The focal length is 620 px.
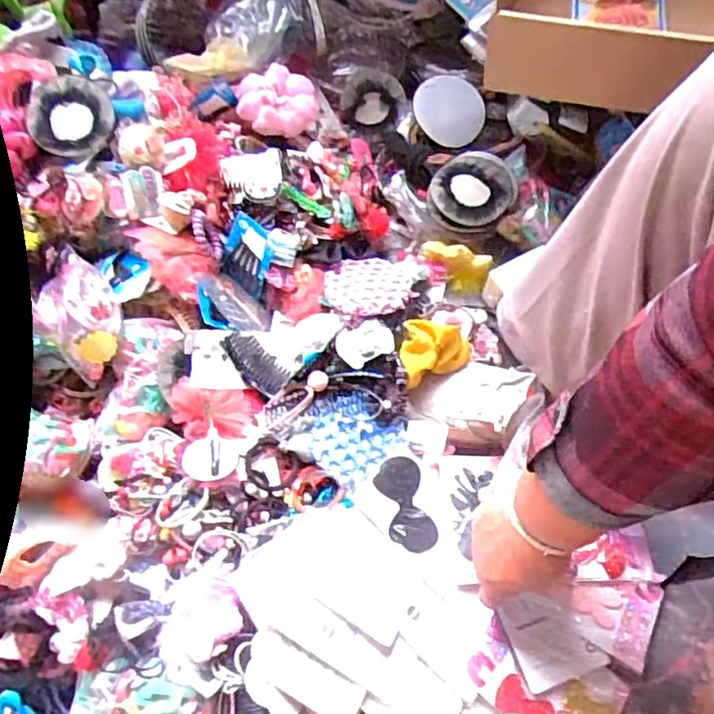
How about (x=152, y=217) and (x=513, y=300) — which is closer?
(x=513, y=300)

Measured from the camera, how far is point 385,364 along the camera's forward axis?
0.67 metres

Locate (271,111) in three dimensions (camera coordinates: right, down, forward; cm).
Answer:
(-10.7, -30.9, 78.6)

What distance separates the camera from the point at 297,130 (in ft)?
2.64

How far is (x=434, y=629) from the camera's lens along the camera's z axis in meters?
0.57

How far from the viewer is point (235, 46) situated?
0.93 m

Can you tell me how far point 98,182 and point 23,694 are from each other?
0.51 meters

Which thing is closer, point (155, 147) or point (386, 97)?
point (155, 147)

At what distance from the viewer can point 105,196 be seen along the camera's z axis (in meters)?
0.69

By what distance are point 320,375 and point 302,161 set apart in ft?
0.99

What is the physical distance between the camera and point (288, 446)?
2.068 ft

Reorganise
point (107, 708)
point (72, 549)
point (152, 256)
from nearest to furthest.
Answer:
1. point (107, 708)
2. point (72, 549)
3. point (152, 256)

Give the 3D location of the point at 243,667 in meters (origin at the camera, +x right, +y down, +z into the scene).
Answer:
(-0.096, 0.264, 0.529)

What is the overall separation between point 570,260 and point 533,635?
0.34m

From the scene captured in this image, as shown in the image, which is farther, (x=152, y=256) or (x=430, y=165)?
(x=430, y=165)

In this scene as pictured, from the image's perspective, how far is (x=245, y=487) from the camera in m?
0.61

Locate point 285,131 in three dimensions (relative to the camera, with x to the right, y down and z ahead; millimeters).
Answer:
(-92, -290, 803)

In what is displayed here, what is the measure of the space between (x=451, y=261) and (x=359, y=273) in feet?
0.38

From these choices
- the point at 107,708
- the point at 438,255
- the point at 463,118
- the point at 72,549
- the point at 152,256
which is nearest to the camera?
the point at 107,708

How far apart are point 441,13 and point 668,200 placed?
633 millimetres

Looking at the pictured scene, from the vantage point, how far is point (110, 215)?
0.69 m

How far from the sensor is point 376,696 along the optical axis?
1.766ft

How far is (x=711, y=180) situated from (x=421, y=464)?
0.39 m
